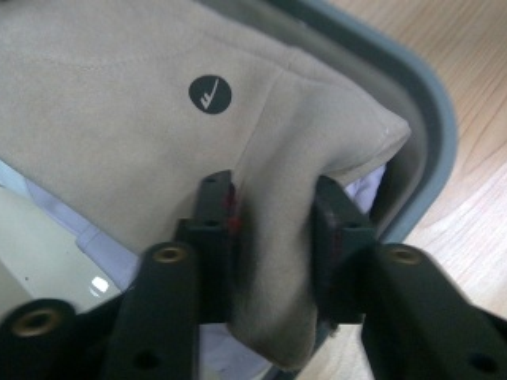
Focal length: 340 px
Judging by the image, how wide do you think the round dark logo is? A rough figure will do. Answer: My estimate is 14 mm.
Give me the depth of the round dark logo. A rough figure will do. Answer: Close to 122 mm.
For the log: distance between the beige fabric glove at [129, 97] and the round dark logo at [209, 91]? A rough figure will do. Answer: It's about 29 mm.
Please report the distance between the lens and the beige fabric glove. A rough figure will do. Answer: It's roughly 121 mm from the lens.
